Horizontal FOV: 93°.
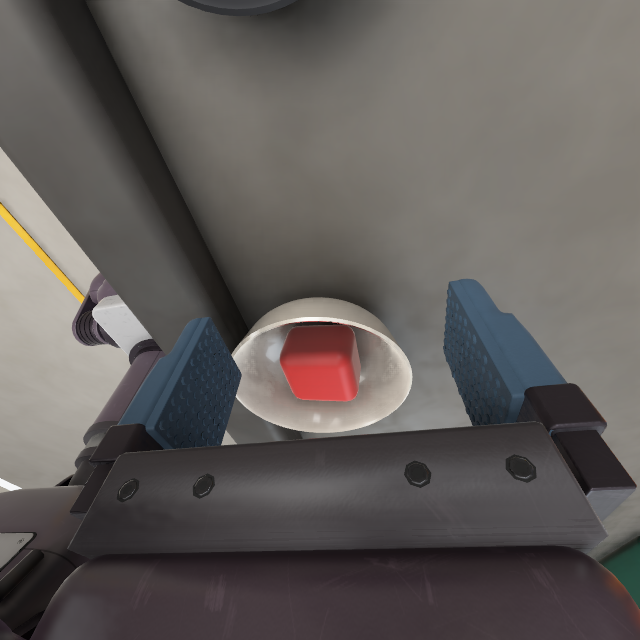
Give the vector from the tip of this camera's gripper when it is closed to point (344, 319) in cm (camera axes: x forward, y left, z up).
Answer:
(1.7, -0.7, 0.6)

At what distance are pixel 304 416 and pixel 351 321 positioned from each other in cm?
10.5

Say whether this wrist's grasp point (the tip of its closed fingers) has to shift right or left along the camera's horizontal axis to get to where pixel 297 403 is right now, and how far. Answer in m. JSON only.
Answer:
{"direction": "left", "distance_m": 0.021}

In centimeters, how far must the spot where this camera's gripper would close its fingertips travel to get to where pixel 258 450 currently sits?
7.1

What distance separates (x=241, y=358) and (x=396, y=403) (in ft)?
0.333

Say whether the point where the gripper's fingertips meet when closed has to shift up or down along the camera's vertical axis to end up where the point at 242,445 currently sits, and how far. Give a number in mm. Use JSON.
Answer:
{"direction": "down", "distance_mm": 22}

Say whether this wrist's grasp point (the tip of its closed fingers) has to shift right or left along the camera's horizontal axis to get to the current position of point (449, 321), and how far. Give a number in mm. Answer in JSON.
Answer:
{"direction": "right", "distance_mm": 45}

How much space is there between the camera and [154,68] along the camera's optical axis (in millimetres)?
123

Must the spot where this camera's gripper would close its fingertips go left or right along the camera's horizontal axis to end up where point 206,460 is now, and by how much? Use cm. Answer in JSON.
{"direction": "left", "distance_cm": 3.0}

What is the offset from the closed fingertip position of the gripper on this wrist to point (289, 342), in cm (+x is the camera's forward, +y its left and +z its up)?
(5.4, 2.3, -0.8)

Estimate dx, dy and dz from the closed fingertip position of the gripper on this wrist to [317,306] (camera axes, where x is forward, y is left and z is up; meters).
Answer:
(0.028, 0.006, 0.013)

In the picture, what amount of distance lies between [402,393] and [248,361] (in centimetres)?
10.0

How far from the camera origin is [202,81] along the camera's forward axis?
0.409 ft

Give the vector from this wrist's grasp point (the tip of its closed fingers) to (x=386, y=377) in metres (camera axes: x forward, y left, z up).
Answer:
(0.074, -0.040, -0.033)

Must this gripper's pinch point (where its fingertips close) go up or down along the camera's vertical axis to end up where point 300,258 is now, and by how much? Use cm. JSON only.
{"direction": "up", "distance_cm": 4.2}

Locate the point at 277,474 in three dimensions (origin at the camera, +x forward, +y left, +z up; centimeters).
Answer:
(6.2, 0.9, -3.1)

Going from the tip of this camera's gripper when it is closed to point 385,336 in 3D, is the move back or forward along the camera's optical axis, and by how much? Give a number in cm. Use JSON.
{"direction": "forward", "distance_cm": 2.3}

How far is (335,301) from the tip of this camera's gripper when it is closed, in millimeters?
40

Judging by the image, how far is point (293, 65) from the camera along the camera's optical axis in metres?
0.121

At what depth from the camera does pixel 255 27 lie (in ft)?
0.373
